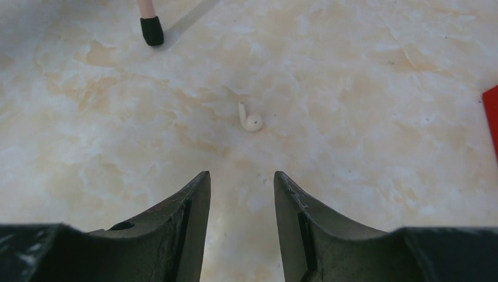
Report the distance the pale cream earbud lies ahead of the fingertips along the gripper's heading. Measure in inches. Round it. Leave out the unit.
3
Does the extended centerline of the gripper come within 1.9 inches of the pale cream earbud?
Yep
